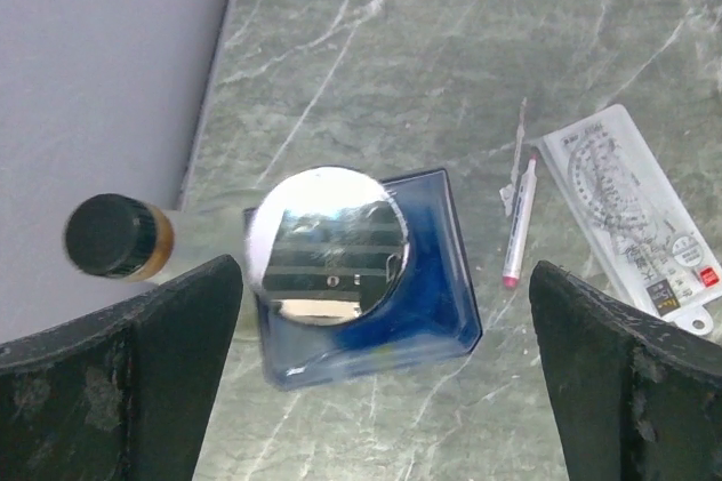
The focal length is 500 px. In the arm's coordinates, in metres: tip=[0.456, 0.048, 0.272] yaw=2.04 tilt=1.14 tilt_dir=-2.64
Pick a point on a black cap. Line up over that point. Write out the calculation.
Black cap: pixel (110, 235)
Where the gripper would land: (384, 267)
Offset right in the picture ≈ -0.092 m
Offset up in the picture ≈ 0.011 m
Picture right, in the arm's axes = (cos(yaw), sin(yaw)) = (cos(2.04), sin(2.04)) = (-0.452, 0.892)
Picture up, in the arm's axes = (-sin(yaw), cos(yaw)) = (-0.892, -0.452)
Move = offset right * picture right + offset up * picture up = -0.092 * (-0.452, 0.892) + 0.011 * (-0.892, -0.452) = (0.032, -0.087) m
Goal = tip + move = (0.456, 0.048) + (0.032, -0.087) = (0.488, -0.039) m
Distance to move = sqrt(0.032^2 + (-0.087)^2) = 0.093 m
Lined up already (within 0.02 m)? 0.093 >= 0.02, so no
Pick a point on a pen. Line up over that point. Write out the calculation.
Pen: pixel (520, 224)
Where the gripper would land: (384, 267)
Offset right in the picture ≈ 0.083 m
Offset up in the picture ≈ 0.068 m
Picture right, in the arm's axes = (cos(yaw), sin(yaw)) = (cos(2.04), sin(2.04)) = (-0.452, 0.892)
Picture up, in the arm's axes = (-sin(yaw), cos(yaw)) = (-0.892, -0.452)
Move = offset right * picture right + offset up * picture up = 0.083 * (-0.452, 0.892) + 0.068 * (-0.892, -0.452) = (-0.098, 0.043) m
Goal = tip + move = (0.456, 0.048) + (-0.098, 0.043) = (0.358, 0.091) m
Distance to move = sqrt((-0.098)^2 + 0.043^2) = 0.107 m
Lined up already (within 0.02 m)? 0.107 >= 0.02, so no
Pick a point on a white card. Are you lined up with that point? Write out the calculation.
White card: pixel (630, 218)
Where the gripper would land: (384, 267)
Offset right in the picture ≈ 0.171 m
Offset up in the picture ≈ 0.072 m
Picture right, in the arm's axes = (cos(yaw), sin(yaw)) = (cos(2.04), sin(2.04)) = (-0.452, 0.892)
Picture up, in the arm's axes = (-sin(yaw), cos(yaw)) = (-0.892, -0.452)
Move = offset right * picture right + offset up * picture up = 0.171 * (-0.452, 0.892) + 0.072 * (-0.892, -0.452) = (-0.142, 0.120) m
Goal = tip + move = (0.456, 0.048) + (-0.142, 0.120) = (0.314, 0.168) m
Distance to move = sqrt((-0.142)^2 + 0.120^2) = 0.186 m
Lined up (within 0.02 m)? 0.186 >= 0.02, so no
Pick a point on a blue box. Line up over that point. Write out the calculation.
Blue box: pixel (442, 315)
Where the gripper would land: (384, 267)
Offset right in the picture ≈ 0.017 m
Offset up in the picture ≈ -0.015 m
Picture right, in the arm's axes = (cos(yaw), sin(yaw)) = (cos(2.04), sin(2.04)) = (-0.452, 0.892)
Picture up, in the arm's axes = (-sin(yaw), cos(yaw)) = (-0.892, -0.452)
Move = offset right * picture right + offset up * picture up = 0.017 * (-0.452, 0.892) + (-0.015) * (-0.892, -0.452) = (0.006, 0.022) m
Goal = tip + move = (0.456, 0.048) + (0.006, 0.022) = (0.462, 0.070) m
Distance to move = sqrt(0.006^2 + 0.022^2) = 0.023 m
Lined up already (within 0.02 m)? 0.023 >= 0.02, so no
